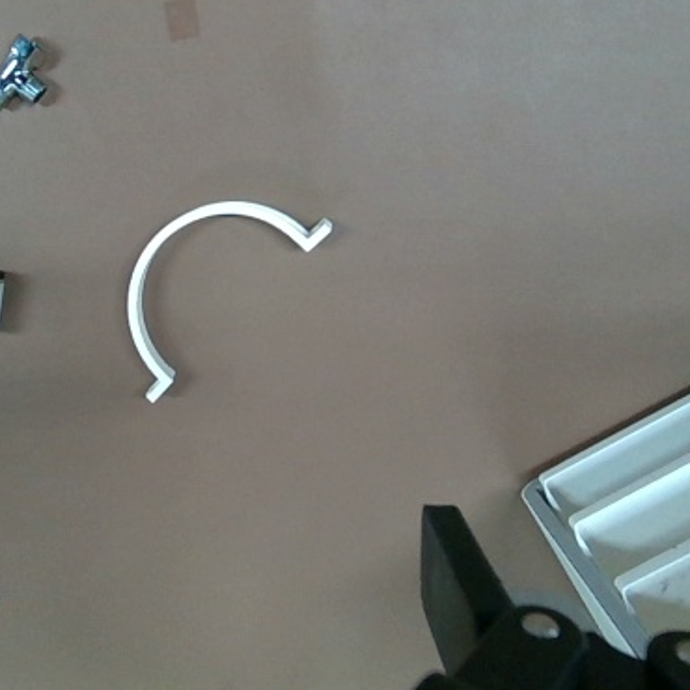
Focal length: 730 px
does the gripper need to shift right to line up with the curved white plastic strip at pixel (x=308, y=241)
yes
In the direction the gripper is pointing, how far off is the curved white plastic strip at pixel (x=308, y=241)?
39.0 centimetres along the approach axis.
